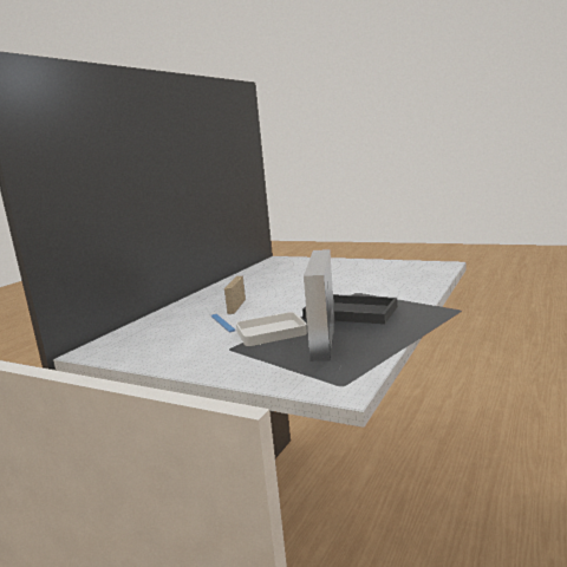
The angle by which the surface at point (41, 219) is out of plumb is 0°.
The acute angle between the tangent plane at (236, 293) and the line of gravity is 0°.
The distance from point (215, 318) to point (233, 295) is 7.1 cm.
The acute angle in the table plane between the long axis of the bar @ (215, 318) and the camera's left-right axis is 65°.
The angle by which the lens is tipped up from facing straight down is 75°.
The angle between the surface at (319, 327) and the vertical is 0°.
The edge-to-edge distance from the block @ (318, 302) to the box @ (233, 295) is 22.5 cm.
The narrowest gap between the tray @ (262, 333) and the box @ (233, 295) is 11.6 cm.
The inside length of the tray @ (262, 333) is 12.9 cm.
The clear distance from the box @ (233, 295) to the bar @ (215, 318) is 2.2 cm.
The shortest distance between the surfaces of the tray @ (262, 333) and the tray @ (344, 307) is 2.2 cm.
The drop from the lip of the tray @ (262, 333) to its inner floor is 1.9 cm.
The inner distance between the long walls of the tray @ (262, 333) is 9.6 cm.
